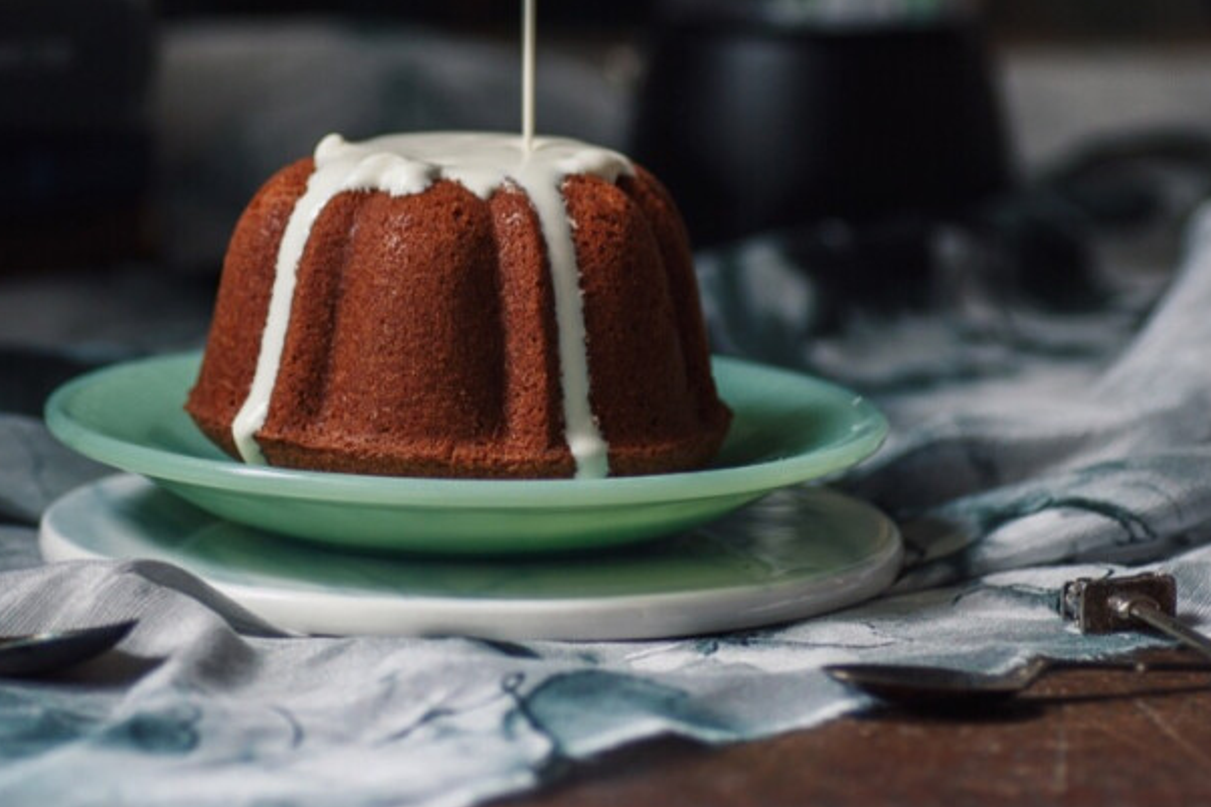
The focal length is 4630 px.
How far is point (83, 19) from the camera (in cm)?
115.5
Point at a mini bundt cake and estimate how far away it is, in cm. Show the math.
Position in the image: (459, 314)
Edges: (218, 308), (705, 327)
Size in the image = sqrt((705 - 218)**2 + (327 - 308)**2) = 487 px
True size ~ 9.4 cm
Depth = focal length * true size / size in the image = 4630 * 9.4 / 487 = 89.4 cm
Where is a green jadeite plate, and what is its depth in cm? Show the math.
Position in the image: (465, 510)
Edges: (51, 425), (855, 467)
Size in the image = sqrt((855 - 51)**2 + (467 - 425)**2) = 805 px
True size ~ 14.9 cm
Depth = focal length * true size / size in the image = 4630 * 14.9 / 805 = 85.7 cm
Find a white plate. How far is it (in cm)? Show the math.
Position in the image: (503, 588)
Edges: (47, 558), (894, 576)
Size in the image = sqrt((894 - 47)**2 + (576 - 558)**2) = 847 px
True size ~ 15.6 cm
Depth = focal length * true size / size in the image = 4630 * 15.6 / 847 = 85.3 cm
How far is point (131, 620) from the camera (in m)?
0.813
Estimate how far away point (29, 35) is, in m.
1.149
